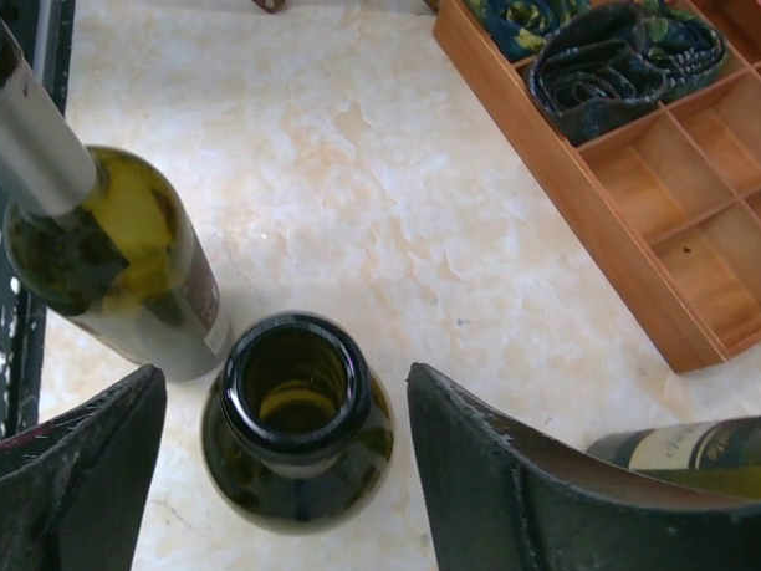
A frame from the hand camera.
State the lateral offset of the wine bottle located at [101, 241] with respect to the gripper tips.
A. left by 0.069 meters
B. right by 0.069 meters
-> A
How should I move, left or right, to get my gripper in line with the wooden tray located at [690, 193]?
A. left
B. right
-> B
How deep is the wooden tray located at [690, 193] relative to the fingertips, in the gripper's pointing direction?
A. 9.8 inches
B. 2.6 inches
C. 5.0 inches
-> A
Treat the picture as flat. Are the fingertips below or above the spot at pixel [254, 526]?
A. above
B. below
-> A
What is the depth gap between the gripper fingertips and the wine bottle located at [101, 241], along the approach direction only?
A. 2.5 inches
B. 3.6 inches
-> A
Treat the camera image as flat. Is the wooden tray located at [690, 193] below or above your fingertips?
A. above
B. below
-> A
